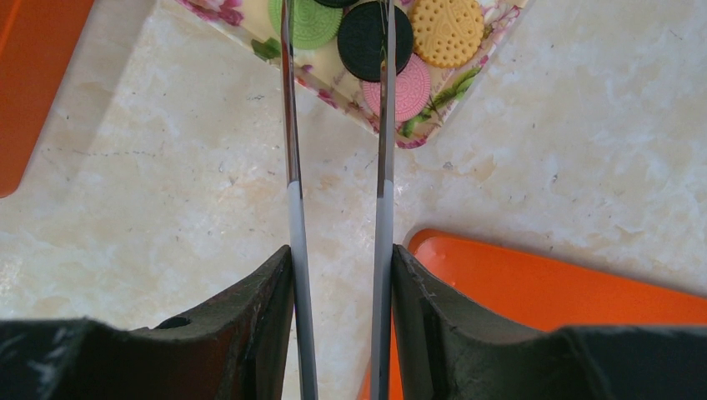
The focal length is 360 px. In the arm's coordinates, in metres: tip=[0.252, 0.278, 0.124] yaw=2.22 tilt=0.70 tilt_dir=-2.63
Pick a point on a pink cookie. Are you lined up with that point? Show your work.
Pink cookie: at (413, 78)
Going straight down, the gripper lands at: (329, 204)
Offset right in the image: about 0.053 m
Offset up in the image: about 0.084 m
Image right, in the arm's axes = (cos(yaw), sin(yaw)) = (cos(2.22), sin(2.22)) = (-0.605, 0.797)
Image up, in the arm's axes = (-sin(yaw), cos(yaw)) = (-0.797, -0.605)
Move = offset right * image right + offset up * image up = 0.053 * (-0.605, 0.797) + 0.084 * (-0.797, -0.605) = (-0.099, -0.009) m
New position = tip + move = (0.252, 0.278) + (-0.099, -0.009) = (0.153, 0.269) m
Distance to move = sqrt((-0.099)^2 + (-0.009)^2) = 0.099 m
Lined up (within 0.02 m)? 0.099 >= 0.02, so no
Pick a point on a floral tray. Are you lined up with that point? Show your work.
Floral tray: at (237, 17)
Going straight down, the gripper lands at: (329, 204)
Offset right in the image: about -0.056 m
Offset up in the image: about 0.118 m
Image right, in the arm's axes = (cos(yaw), sin(yaw)) = (cos(2.22), sin(2.22)) = (-0.605, 0.797)
Image up, in the arm's axes = (-sin(yaw), cos(yaw)) = (-0.797, -0.605)
Move = offset right * image right + offset up * image up = -0.056 * (-0.605, 0.797) + 0.118 * (-0.797, -0.605) = (-0.060, -0.116) m
New position = tip + move = (0.252, 0.278) + (-0.060, -0.116) = (0.192, 0.162) m
Distance to move = sqrt((-0.060)^2 + (-0.116)^2) = 0.131 m
Lined up (within 0.02 m)? 0.131 >= 0.02, so no
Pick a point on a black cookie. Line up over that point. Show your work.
Black cookie: at (359, 37)
Going straight down, the gripper lands at: (329, 204)
Offset right in the image: about 0.017 m
Offset up in the image: about 0.105 m
Image right, in the arm's axes = (cos(yaw), sin(yaw)) = (cos(2.22), sin(2.22)) = (-0.605, 0.797)
Image up, in the arm's axes = (-sin(yaw), cos(yaw)) = (-0.797, -0.605)
Move = offset right * image right + offset up * image up = 0.017 * (-0.605, 0.797) + 0.105 * (-0.797, -0.605) = (-0.094, -0.050) m
New position = tip + move = (0.252, 0.278) + (-0.094, -0.050) = (0.158, 0.228) m
Distance to move = sqrt((-0.094)^2 + (-0.050)^2) = 0.106 m
Lined up before moving (within 0.02 m)? 0.106 >= 0.02, so no
